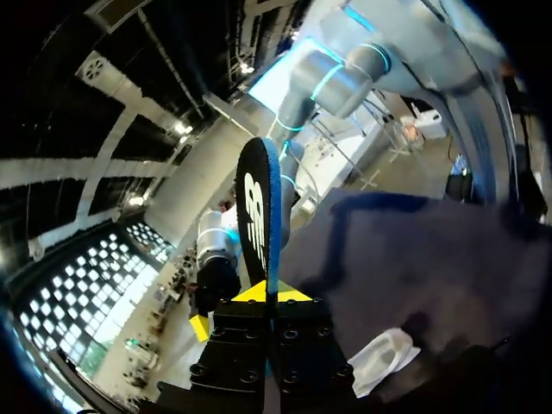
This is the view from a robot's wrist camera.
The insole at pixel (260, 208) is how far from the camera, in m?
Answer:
Approx. 0.12 m
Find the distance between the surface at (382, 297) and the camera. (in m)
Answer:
Approx. 0.39 m
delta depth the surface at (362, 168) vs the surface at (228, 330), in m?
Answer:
Approx. 2.43 m
